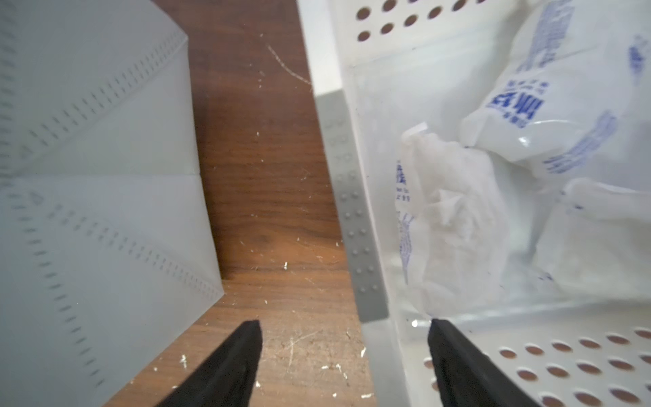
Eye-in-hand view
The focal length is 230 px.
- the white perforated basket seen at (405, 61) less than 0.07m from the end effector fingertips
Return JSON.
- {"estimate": false}
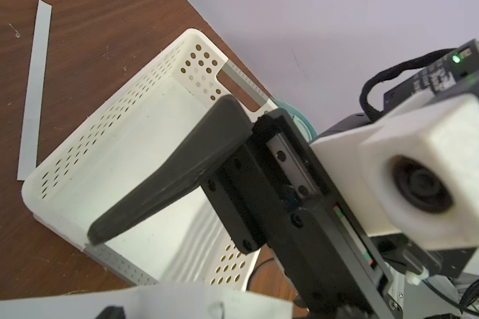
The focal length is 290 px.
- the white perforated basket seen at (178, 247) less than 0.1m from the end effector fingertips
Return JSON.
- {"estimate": false}
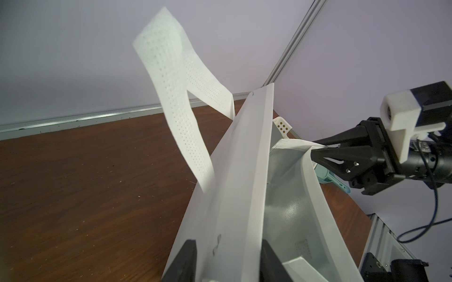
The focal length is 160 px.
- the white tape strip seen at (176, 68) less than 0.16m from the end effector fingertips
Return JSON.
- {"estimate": true}
